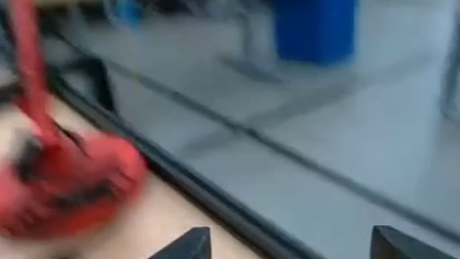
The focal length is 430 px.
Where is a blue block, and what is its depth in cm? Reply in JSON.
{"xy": [314, 0], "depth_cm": 293.2}
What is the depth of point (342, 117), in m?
2.505
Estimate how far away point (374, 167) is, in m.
2.047
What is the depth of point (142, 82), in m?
3.144
